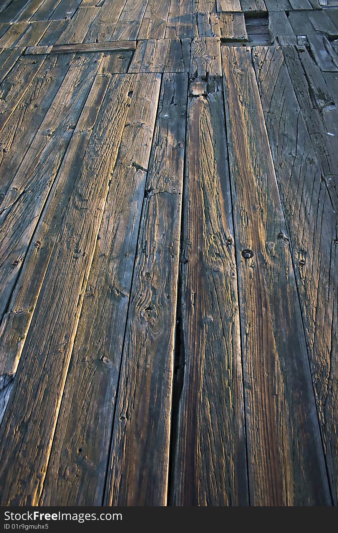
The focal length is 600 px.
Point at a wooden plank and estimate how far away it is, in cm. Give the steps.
Position in the image: (267, 311)
Opposite edges: (238, 49), (292, 504)
Size in the image = √((292 - 238)² + (504 - 49)²) = 458 px
Physical size ≈ 160.0 cm
Distance = focal length × physical size / size in the image = 600 × 160.0 / 458 = 209.6 cm
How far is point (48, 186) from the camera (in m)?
2.647
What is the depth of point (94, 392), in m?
2.005
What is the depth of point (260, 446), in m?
1.878
